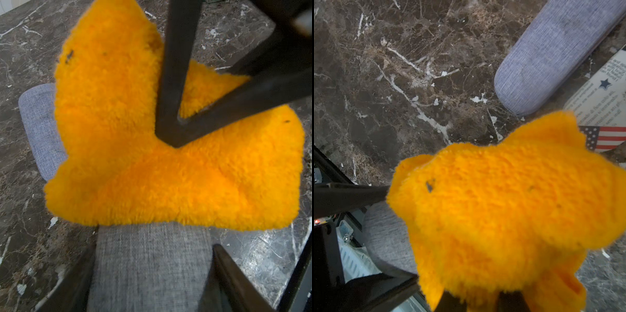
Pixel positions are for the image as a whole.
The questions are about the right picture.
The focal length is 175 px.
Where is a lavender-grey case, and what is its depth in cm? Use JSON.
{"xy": [557, 54], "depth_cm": 16.6}
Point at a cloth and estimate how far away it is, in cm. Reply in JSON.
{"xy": [503, 216], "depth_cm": 5.9}
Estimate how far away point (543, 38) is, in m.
0.168
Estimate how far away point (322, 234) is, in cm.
13.5
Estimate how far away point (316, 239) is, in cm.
13.3
